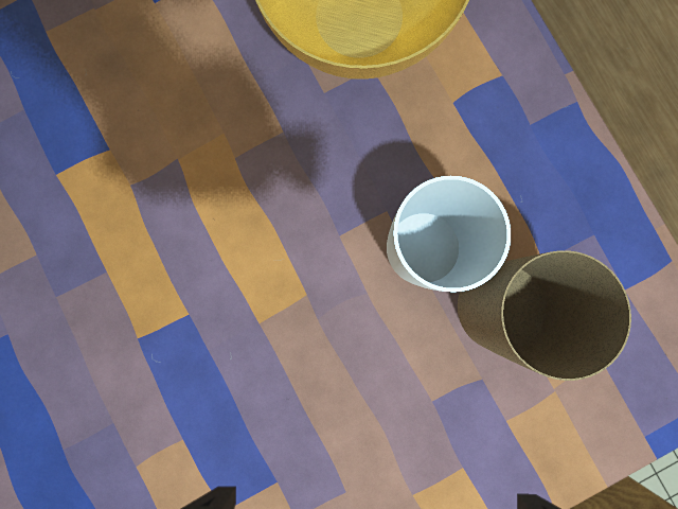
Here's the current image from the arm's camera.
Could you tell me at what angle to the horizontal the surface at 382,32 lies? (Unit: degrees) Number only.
0
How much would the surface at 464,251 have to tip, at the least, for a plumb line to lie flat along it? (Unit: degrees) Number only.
4
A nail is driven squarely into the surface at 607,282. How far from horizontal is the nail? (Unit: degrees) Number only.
0
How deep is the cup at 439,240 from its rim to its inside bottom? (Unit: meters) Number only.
0.103
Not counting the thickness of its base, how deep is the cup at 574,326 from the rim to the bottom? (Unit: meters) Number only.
0.110
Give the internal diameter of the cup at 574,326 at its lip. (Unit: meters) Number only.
0.074
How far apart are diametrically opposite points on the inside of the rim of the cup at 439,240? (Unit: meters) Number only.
0.068
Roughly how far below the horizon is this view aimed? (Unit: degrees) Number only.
86
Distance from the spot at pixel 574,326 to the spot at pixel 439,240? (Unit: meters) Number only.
0.121
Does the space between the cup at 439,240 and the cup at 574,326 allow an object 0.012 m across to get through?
no
